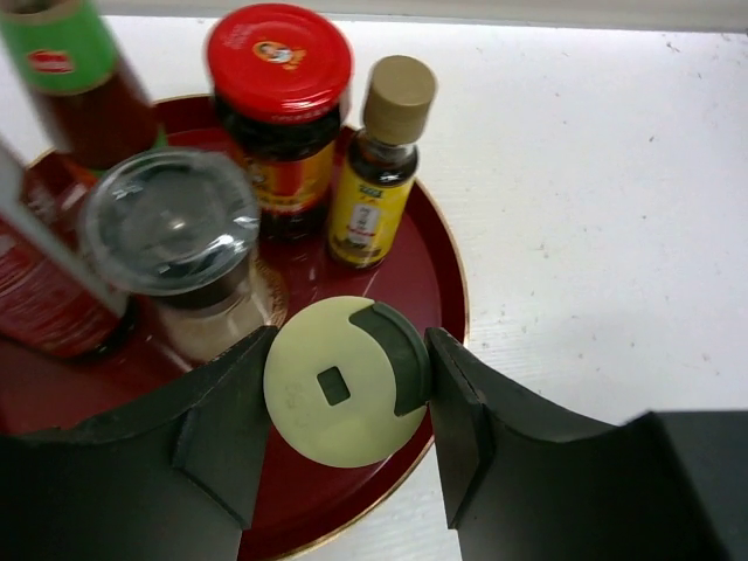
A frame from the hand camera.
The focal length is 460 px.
Distance of the yellow bottle from the lens in inches? Reply in plain English.
Roughly 8.7 inches from the viewpoint.
Distance of the tray from the lens in inches? Reply in plain English.
Roughly 10.1 inches from the viewpoint.
0.56 inches of clearance, enough for the yellow bottle? True or false?
false
